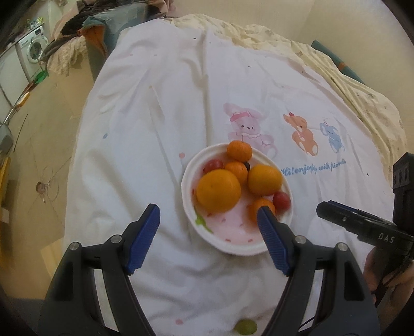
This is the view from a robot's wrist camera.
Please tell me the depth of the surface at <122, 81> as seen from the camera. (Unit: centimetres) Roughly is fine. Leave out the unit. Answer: 28
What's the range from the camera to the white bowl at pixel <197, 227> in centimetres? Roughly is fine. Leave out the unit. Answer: 20
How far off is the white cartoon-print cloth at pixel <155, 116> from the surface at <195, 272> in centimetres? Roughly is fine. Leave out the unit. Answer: 28
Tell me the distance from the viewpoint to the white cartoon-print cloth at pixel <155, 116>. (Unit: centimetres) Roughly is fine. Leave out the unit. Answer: 29
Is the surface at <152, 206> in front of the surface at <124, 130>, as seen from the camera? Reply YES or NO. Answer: YES
